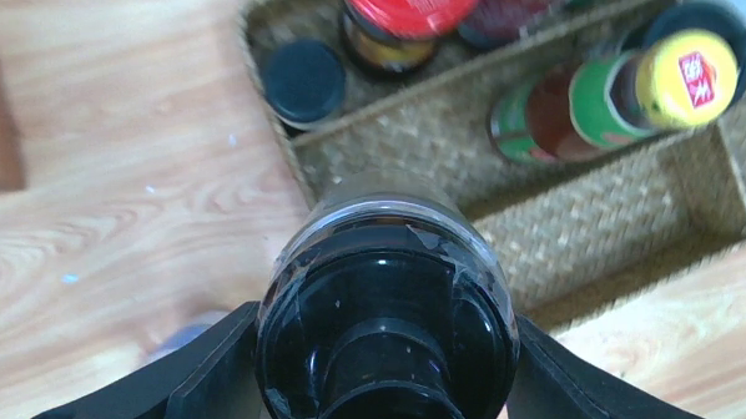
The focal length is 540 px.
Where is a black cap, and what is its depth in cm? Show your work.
Pixel: (302, 76)
Opposite edges: (267, 100), (341, 63)
Apparent span = √((341 - 267)² + (100 - 63)²) = 83 px
Physical span ≈ 4.0 cm
Depth = focal length × physical span / apparent span = 540 × 4.0 / 83 = 26.0 cm
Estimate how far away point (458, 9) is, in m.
0.232
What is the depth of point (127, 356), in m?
0.376
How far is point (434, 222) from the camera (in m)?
0.124
